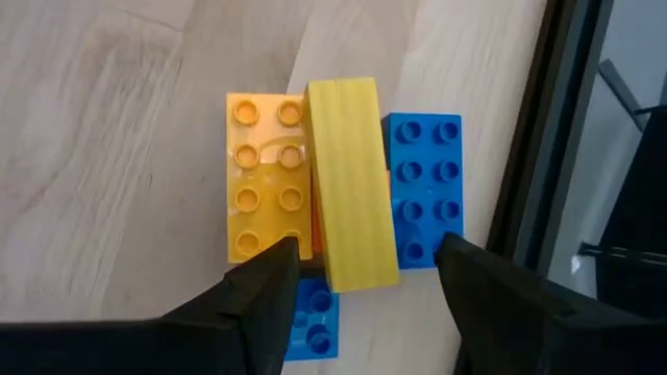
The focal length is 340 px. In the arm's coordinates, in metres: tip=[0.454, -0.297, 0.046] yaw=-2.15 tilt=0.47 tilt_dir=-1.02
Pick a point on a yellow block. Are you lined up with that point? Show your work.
Yellow block: pixel (353, 181)
Where the gripper would land: (363, 245)
Offset right in the image ≈ -0.004 m
Offset up in the image ≈ 0.021 m
Image right, in the arm's axes = (cos(yaw), sin(yaw)) = (cos(-2.15), sin(-2.15)) = (-0.547, -0.837)
Image up, in the arm's axes = (-sin(yaw), cos(yaw)) = (0.837, -0.547)
Move = offset right · image right + offset up · image up = -0.004 · (-0.547, -0.837) + 0.021 · (0.837, -0.547) = (0.020, -0.008) m
Target = tip + move = (0.454, -0.297) + (0.020, -0.008) = (0.474, -0.305) m
Distance to move = √(0.020² + (-0.008)²) = 0.022 m
Lined up (within 0.02 m)? 0.022 ≥ 0.02, so no
